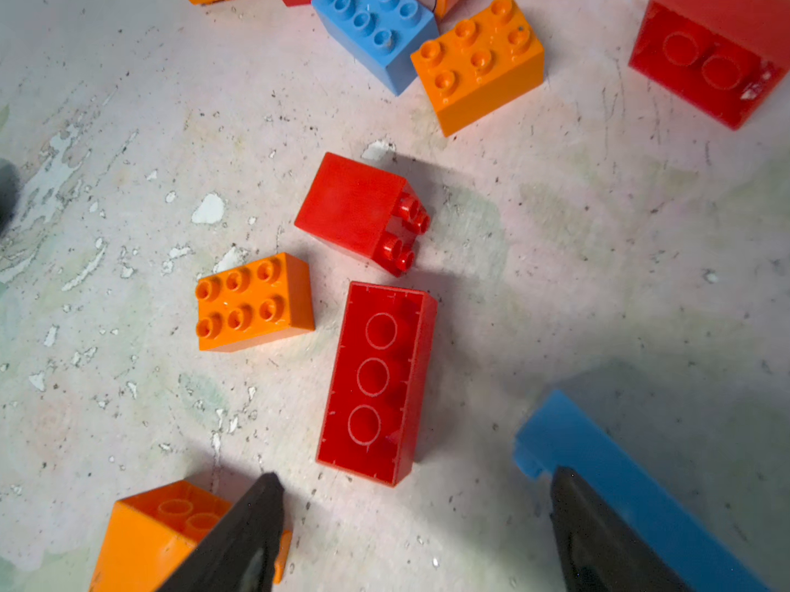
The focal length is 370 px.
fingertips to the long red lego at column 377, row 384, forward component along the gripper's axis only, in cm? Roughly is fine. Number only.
4
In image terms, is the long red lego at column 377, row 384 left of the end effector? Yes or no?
Yes
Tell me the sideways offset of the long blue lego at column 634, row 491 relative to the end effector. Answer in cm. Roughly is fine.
6 right
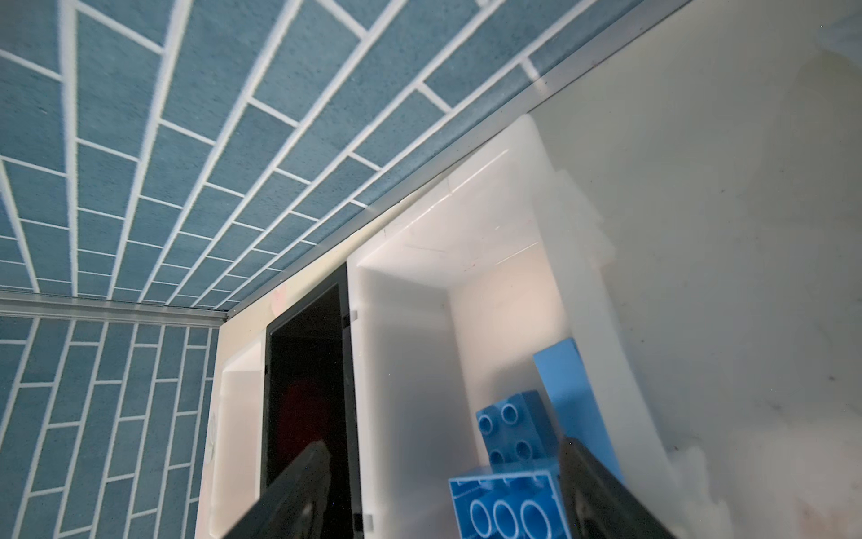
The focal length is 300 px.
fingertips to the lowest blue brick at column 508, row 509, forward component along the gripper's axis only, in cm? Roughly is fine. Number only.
1
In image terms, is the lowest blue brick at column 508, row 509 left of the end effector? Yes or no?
No
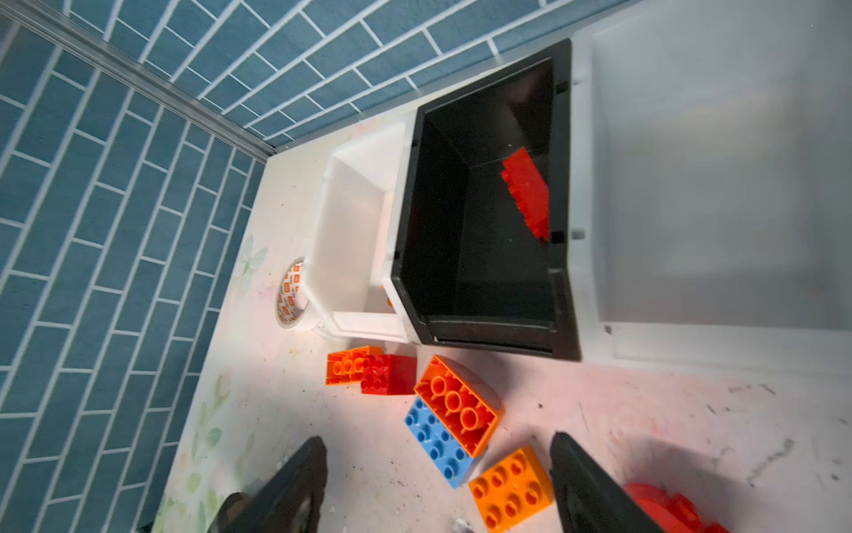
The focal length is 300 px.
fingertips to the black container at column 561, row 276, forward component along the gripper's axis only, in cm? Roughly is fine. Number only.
8
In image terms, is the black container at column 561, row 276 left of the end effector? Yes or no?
No
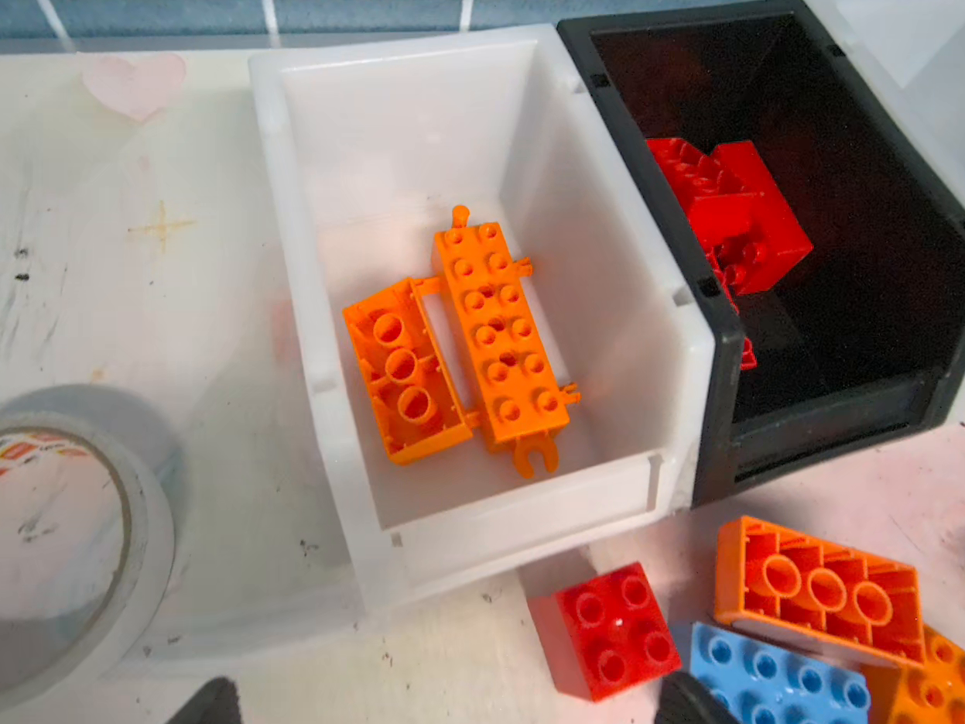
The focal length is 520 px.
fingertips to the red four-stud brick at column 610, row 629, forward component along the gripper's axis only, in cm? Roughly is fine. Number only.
5
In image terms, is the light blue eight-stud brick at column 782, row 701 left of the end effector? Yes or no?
No
